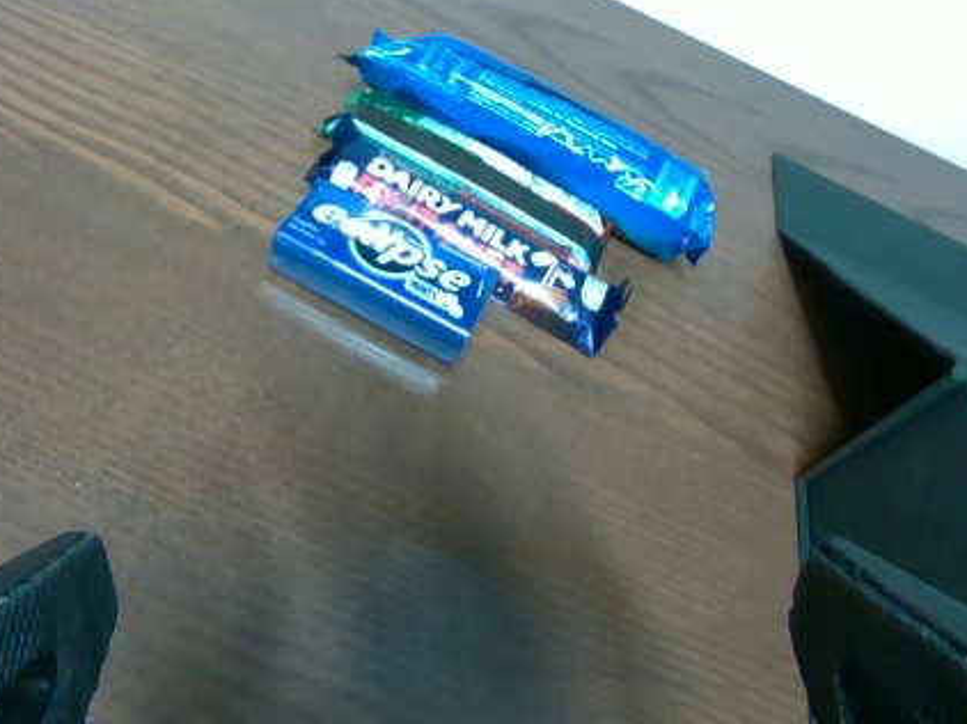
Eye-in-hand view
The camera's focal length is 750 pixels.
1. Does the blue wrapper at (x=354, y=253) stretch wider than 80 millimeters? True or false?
false
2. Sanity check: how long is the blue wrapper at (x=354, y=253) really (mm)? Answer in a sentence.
I'd say 76 millimeters.
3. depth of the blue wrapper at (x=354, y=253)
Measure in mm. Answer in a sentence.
That's 266 millimeters.
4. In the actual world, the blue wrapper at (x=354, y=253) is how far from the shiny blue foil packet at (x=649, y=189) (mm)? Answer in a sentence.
My estimate is 140 millimeters.
